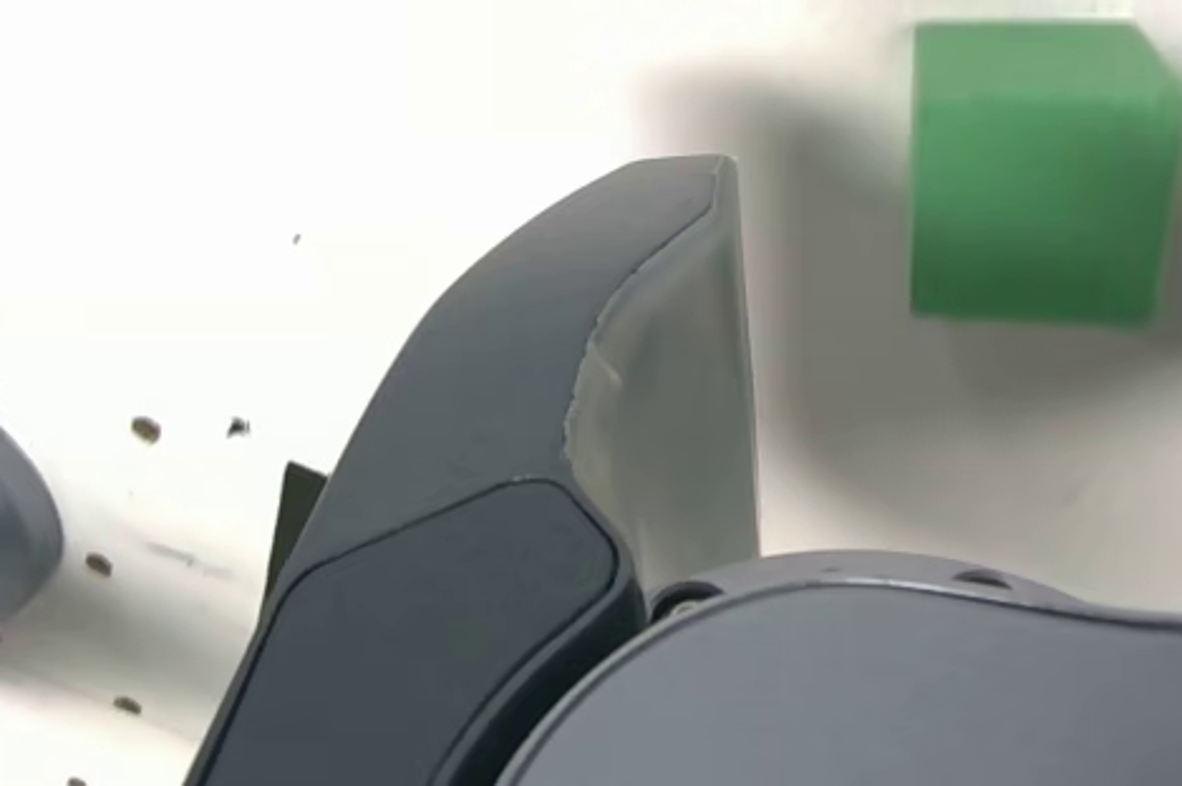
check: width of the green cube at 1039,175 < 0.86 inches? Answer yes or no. No.
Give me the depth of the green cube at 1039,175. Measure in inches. Maybe 6.0 inches.
